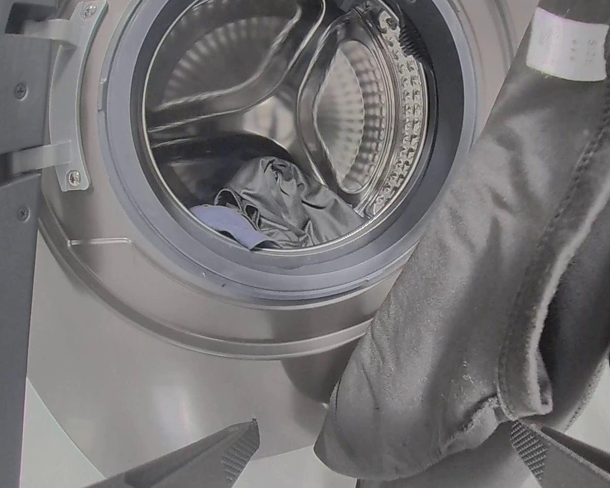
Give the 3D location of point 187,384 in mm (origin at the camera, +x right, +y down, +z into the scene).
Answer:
(-128, 137, 253)

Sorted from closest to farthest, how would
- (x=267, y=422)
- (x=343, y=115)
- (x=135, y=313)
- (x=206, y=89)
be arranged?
(x=135, y=313) → (x=267, y=422) → (x=206, y=89) → (x=343, y=115)

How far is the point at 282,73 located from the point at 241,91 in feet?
0.24

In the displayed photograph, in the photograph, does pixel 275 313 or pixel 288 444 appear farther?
pixel 288 444

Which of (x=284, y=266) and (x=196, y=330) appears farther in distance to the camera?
(x=284, y=266)

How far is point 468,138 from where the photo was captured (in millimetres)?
239

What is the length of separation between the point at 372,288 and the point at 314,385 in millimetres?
146

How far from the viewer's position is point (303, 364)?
0.953ft

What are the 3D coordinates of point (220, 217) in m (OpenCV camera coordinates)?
(-0.092, -0.029, 0.300)

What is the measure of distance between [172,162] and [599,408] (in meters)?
1.20

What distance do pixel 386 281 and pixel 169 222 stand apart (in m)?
0.22

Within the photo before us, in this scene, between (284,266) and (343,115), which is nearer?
(284,266)

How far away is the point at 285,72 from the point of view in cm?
42.7

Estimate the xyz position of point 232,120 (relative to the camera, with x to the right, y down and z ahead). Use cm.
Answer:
(-12.5, -20.2, 44.1)

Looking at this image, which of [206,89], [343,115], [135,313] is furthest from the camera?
[343,115]

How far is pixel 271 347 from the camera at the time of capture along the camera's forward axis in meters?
0.27

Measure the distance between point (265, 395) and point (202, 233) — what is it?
0.19 m

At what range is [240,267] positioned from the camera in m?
0.24

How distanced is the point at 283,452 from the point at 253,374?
20.3 centimetres

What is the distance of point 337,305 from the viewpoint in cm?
28.0

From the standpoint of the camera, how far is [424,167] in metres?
0.30

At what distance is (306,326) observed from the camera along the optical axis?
0.28 meters

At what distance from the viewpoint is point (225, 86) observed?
419 millimetres
